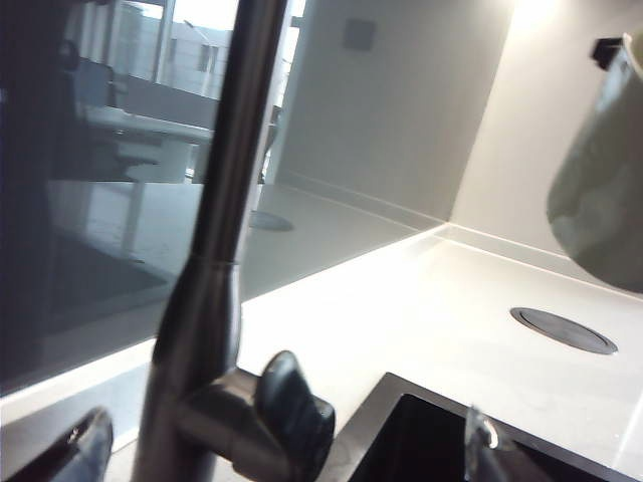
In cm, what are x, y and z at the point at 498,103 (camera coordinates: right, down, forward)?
(46.5, -38.2, 126.2)

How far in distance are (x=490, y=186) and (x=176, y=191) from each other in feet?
3.728

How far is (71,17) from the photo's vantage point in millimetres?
206

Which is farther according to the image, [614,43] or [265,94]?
[614,43]

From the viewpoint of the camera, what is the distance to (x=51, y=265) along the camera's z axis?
0.781 ft

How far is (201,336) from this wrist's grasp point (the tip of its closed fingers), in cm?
12.7

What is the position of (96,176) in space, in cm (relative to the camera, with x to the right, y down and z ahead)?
(-12.5, -3.6, 24.6)

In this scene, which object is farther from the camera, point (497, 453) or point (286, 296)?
point (286, 296)

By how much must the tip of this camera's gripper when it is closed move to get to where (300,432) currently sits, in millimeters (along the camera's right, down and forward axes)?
(-2, 33, 76)

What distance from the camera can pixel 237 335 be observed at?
8.87 inches

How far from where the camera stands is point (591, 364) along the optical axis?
0.637 m

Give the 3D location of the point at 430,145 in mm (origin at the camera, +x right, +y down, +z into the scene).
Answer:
(196, -190, 892)

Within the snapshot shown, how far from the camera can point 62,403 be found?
0.236 meters

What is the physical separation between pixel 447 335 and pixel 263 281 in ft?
0.918

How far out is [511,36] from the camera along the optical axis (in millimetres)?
1232

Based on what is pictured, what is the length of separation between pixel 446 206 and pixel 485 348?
0.682 metres

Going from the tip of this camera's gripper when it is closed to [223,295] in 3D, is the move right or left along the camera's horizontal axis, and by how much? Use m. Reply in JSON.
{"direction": "left", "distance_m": 0.041}

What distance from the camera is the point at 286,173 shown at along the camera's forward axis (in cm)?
44.4

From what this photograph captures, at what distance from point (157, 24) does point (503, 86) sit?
1.194 m

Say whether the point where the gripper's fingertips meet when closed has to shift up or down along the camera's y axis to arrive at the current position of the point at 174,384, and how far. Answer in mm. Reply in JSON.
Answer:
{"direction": "down", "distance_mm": 28}

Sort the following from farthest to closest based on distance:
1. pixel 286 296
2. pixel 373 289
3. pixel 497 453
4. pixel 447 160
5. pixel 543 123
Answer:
pixel 543 123 > pixel 447 160 > pixel 373 289 > pixel 286 296 > pixel 497 453

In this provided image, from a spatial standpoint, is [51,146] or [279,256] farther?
[279,256]

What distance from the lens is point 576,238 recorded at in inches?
8.87

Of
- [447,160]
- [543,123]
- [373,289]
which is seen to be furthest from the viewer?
[543,123]

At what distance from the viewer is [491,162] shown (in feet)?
4.206

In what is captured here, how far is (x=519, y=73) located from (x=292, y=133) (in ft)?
3.378

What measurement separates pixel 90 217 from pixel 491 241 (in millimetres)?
1194
